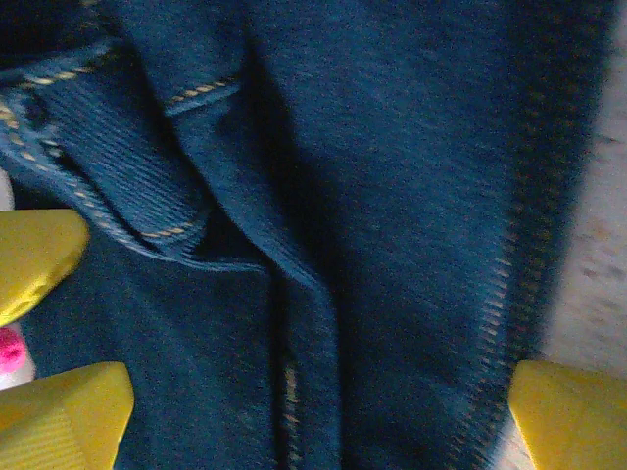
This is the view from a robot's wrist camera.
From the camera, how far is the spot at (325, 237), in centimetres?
~10.7 centimetres.
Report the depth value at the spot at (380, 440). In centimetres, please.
~11.8 centimetres.
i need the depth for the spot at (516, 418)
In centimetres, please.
~9.2 centimetres.
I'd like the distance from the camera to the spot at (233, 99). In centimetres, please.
~9.1 centimetres.
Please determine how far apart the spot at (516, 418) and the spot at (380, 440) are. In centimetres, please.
~4.3 centimetres.
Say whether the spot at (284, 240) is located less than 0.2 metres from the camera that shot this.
Yes.
